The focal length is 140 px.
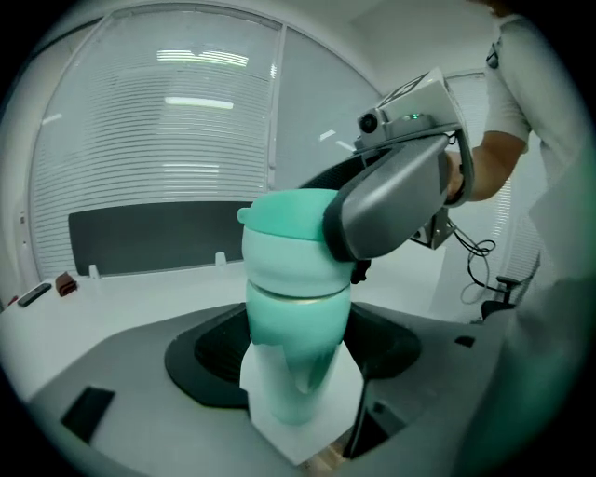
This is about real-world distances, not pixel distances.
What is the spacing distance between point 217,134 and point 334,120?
0.734 m

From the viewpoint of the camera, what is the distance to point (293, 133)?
0.631m

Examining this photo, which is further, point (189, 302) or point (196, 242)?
point (196, 242)

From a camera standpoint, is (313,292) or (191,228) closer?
(313,292)

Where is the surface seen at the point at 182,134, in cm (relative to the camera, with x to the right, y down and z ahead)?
(-44.1, -38.6, 37.7)

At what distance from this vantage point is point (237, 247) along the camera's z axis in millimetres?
556

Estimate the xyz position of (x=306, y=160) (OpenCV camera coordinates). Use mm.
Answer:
(49, -401, 700)

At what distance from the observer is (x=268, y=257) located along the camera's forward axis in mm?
55

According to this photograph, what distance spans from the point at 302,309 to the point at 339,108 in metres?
1.198

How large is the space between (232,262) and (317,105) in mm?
988

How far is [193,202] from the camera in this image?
43.8 cm

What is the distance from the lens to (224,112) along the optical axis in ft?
1.449

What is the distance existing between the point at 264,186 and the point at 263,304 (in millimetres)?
614

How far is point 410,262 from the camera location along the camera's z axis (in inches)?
21.66

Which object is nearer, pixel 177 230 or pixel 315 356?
pixel 315 356

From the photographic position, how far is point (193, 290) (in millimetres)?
332

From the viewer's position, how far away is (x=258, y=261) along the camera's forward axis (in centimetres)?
5.8

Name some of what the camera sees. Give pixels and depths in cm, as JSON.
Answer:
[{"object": "lid", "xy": [285, 233], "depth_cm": 5.3}, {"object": "teal bottle", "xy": [301, 359], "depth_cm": 6.2}]
